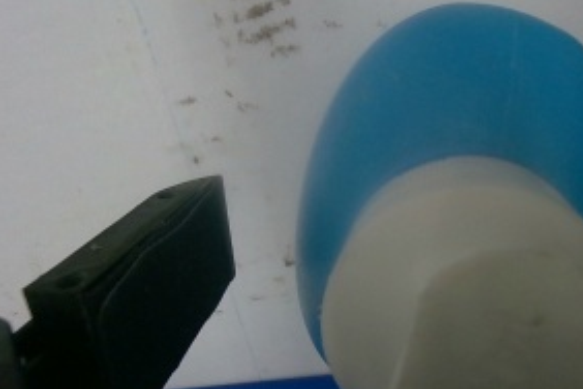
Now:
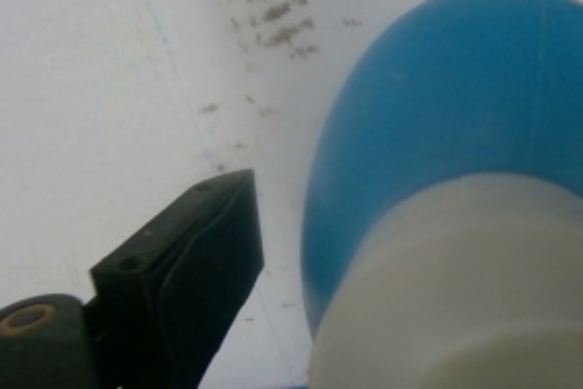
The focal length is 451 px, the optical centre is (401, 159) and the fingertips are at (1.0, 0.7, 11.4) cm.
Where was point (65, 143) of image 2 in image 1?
[34, 129]
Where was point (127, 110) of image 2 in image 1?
[102, 99]
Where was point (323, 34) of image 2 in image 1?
[304, 34]
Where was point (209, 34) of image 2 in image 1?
[191, 27]
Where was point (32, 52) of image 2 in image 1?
[2, 36]
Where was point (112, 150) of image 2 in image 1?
[84, 138]
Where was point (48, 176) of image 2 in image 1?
[14, 162]
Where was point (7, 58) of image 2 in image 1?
out of view
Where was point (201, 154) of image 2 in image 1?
[177, 145]
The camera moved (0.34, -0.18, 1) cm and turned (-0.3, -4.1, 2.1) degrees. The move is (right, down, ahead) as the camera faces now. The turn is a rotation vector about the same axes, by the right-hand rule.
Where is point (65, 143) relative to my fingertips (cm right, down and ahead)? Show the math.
In image 1: (34, 129)
Lens distortion: small
With the camera's turn undone = (34, 129) rotated by (0.3, 4.1, -2.1) degrees = (84, 140)
Parallax in x = 84 - 65 = 19 px
Pixels from centre = 84 - 401 = -317 px
Depth = (focal length · move right - pixels from centre · move ahead) / parallax = (451 · 0.34 - (-317) · 1) / 19 = (153.34 - (-317)) / 19 = 470.34 / 19 = 24.8 cm
Right of the camera ≈ -18.8 cm
Down from the camera ≈ -0.9 cm
Offset = (right, down, depth) - fingertips = (-18.8, -0.9, 24.8) - (1.0, 0.7, 11.4) = (-19.8, -1.6, 13.4) cm
Between the fingers? no
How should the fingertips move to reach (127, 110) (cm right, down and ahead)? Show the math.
In image 1: (102, 99)
Lens distortion: small
With the camera's turn undone = (102, 99) rotated by (0.3, 4.1, -2.1) degrees = (144, 109)
Parallax in x = 144 - 127 = 17 px
Pixels from centre = 144 - 401 = -257 px
Depth = (focal length · move right - pixels from centre · move ahead) / parallax = (451 · 0.34 - (-257) · 1) / 17 = (153.34 - (-257)) / 17 = 410.34 / 17 = 24.1 cm
Right of the camera ≈ -14.8 cm
Down from the camera ≈ -2.7 cm
Offset = (right, down, depth) - fingertips = (-14.8, -2.7, 24.1) - (1.0, 0.7, 11.4) = (-15.8, -3.4, 12.7) cm
Between the fingers? no
